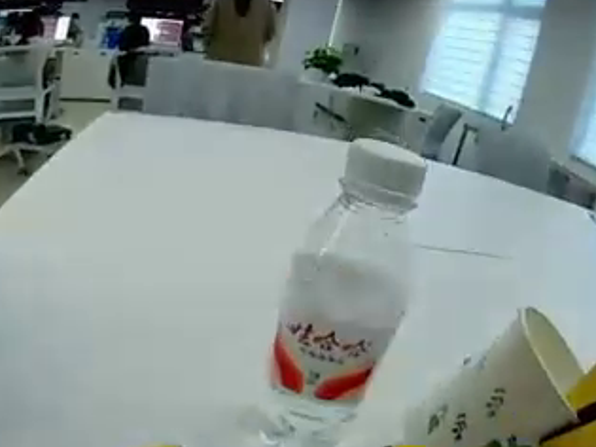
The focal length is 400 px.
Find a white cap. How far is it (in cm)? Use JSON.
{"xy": [385, 173], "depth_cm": 13.8}
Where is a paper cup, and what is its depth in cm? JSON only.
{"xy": [504, 402], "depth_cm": 13.5}
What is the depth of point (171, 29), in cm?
276.5
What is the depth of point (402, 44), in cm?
433.0
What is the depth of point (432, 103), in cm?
387.4
